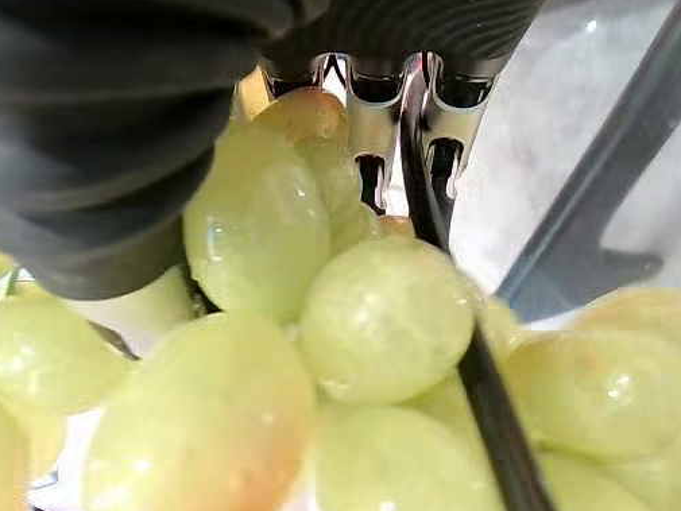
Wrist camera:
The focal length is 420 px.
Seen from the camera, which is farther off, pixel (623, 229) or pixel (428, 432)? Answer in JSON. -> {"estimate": "pixel (623, 229)"}
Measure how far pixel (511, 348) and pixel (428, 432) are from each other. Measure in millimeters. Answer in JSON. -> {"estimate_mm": 30}
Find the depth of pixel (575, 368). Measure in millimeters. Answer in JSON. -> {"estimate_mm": 76}
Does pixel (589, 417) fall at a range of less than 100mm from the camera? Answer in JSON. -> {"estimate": true}
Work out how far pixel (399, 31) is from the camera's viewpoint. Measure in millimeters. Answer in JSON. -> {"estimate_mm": 83}
